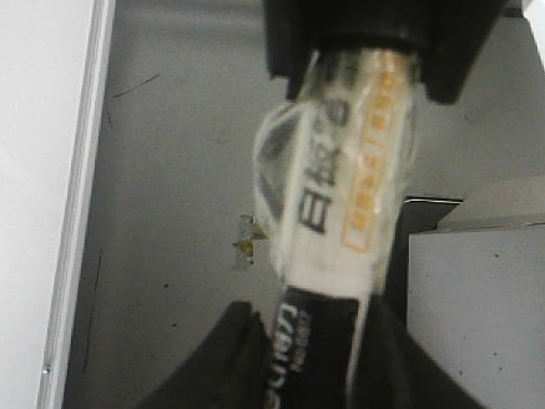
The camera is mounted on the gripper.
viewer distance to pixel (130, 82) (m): 1.136
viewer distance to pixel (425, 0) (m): 0.088
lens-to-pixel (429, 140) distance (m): 1.125
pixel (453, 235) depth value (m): 0.762
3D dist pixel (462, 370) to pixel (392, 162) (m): 0.677
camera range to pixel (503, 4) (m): 0.083
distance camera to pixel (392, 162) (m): 0.095
